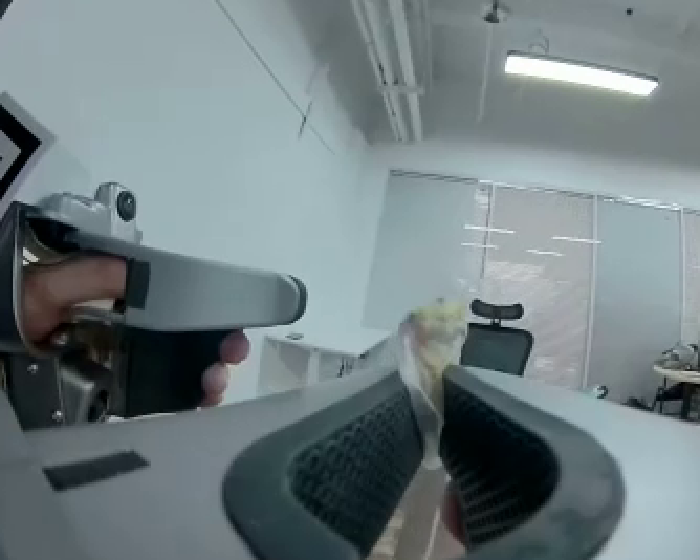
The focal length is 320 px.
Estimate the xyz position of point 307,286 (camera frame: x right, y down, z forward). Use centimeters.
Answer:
(-33.2, 5.0, 254.4)

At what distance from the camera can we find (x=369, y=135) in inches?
129.04

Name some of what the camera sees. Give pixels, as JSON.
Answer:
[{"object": "tea bag", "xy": [430, 332]}]

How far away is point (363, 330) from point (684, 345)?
9.397 feet

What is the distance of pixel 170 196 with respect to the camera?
1235mm

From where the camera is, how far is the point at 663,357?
1.91 meters

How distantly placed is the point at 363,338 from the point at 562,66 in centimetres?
254.8

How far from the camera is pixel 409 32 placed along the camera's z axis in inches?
92.23

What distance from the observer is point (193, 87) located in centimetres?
115.7

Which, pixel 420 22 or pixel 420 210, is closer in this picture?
pixel 420 22

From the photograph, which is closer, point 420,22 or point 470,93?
point 420,22

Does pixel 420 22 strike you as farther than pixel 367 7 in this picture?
Yes

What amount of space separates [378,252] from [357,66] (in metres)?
1.84

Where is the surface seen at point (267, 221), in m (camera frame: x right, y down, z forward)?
(-0.494, -0.333, 1.897)

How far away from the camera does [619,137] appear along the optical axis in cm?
242.3

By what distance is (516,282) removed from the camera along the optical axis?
9.122 feet

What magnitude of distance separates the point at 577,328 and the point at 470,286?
1143mm

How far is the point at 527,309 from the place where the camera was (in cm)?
273.8
